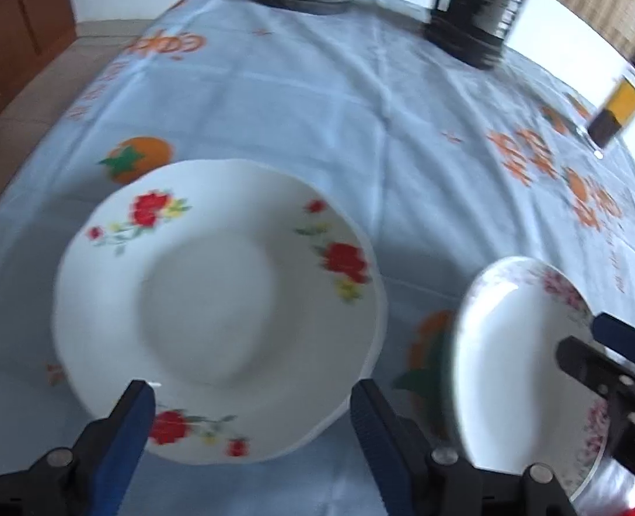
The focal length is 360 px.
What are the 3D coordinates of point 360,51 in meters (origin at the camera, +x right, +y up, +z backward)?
(0.064, 0.254, -0.387)

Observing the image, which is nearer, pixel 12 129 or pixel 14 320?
pixel 14 320

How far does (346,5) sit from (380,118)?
0.924ft

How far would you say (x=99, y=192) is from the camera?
8.67 inches

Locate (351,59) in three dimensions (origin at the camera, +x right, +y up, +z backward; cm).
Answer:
(4.9, 23.0, -37.0)

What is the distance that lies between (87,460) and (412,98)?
40.2 cm

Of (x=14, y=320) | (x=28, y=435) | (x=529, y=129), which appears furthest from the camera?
(x=529, y=129)

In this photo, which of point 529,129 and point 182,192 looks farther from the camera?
point 529,129

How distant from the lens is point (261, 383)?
180 millimetres

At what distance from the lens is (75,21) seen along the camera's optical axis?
153.3 centimetres

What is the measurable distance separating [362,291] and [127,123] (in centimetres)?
23.5

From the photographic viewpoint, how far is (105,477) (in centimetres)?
5.9

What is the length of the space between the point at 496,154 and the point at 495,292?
0.621 ft

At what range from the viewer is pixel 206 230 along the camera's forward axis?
0.217m

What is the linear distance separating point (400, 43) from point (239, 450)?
20.07 inches

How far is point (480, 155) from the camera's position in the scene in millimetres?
333

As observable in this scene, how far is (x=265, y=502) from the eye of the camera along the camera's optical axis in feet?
0.509

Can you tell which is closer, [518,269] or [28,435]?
[28,435]

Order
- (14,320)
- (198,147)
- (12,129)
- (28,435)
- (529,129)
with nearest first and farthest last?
(28,435) → (14,320) → (198,147) → (529,129) → (12,129)

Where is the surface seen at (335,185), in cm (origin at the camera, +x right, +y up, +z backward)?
(1.5, 5.4, -26.6)

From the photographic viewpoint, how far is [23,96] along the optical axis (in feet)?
4.313

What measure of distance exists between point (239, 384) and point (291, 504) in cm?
7.4

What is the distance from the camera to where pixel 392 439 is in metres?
0.081
